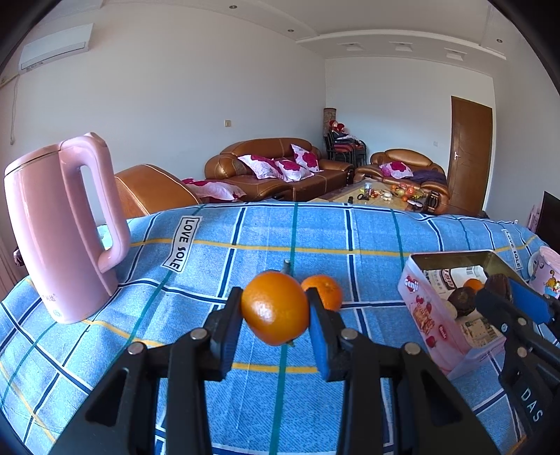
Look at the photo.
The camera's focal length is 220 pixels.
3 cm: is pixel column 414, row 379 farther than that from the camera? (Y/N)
Y
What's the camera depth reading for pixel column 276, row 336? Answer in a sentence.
Pixel column 276, row 336 has a depth from the camera of 9.3 cm.
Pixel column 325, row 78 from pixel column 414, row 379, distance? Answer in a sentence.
The straight-line distance between pixel column 325, row 78 and pixel column 414, row 379 is 498.9 cm.
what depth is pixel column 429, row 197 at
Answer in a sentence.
The range from the camera to pixel column 429, row 197 is 239.0 cm.
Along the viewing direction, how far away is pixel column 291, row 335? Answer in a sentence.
The camera depth at pixel column 291, row 335 is 9.5 cm.
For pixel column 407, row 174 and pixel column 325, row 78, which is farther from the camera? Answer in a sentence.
For pixel column 407, row 174 versus pixel column 325, row 78, the deeper object is pixel column 325, row 78.
